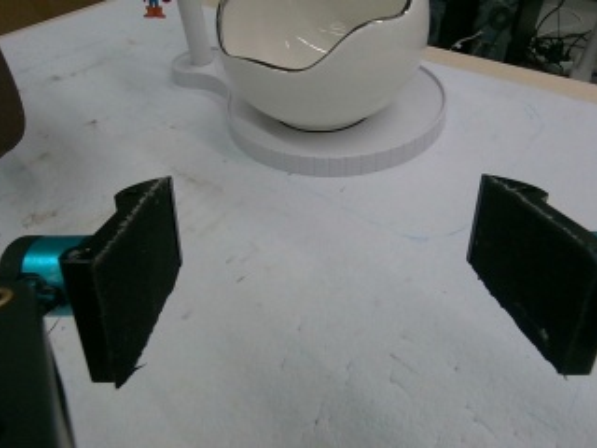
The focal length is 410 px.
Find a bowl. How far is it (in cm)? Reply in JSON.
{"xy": [288, 40], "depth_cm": 30.8}
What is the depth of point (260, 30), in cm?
29.4
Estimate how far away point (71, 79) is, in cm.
40.8
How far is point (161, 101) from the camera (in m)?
0.355
